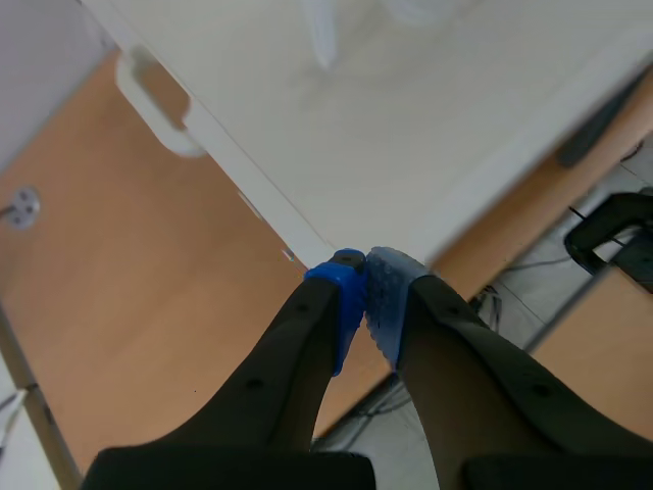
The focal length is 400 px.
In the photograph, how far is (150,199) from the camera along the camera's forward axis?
1.990ft

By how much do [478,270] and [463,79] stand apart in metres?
0.244

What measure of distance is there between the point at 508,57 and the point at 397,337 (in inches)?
9.13

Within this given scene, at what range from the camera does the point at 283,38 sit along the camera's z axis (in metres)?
0.316

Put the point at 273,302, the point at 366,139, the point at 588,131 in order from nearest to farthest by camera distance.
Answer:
1. the point at 366,139
2. the point at 588,131
3. the point at 273,302

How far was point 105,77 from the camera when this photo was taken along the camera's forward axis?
0.674 metres

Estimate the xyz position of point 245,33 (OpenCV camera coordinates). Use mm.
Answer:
(-70, -181, 328)

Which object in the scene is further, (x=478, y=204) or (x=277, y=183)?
(x=277, y=183)

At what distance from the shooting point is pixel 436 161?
261 mm

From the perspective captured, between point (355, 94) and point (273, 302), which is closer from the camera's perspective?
point (355, 94)

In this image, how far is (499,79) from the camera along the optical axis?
258 mm

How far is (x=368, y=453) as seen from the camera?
112.9 centimetres

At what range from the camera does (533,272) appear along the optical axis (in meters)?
1.054

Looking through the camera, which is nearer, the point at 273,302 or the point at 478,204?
the point at 478,204

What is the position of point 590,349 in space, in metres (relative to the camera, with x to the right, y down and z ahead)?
(0.257, 0.096, 0.393)

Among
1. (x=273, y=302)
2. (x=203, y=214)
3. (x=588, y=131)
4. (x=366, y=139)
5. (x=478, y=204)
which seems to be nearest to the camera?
(x=478, y=204)

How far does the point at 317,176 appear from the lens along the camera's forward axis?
0.927 feet

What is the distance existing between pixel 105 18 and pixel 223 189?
24.4 centimetres

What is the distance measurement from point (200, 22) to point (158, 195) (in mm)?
318

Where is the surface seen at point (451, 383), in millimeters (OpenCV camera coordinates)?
(26, 27, 84)

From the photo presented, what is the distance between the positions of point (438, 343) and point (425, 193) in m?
0.183

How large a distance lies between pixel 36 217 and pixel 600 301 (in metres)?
0.811

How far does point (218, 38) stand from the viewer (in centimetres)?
33.5
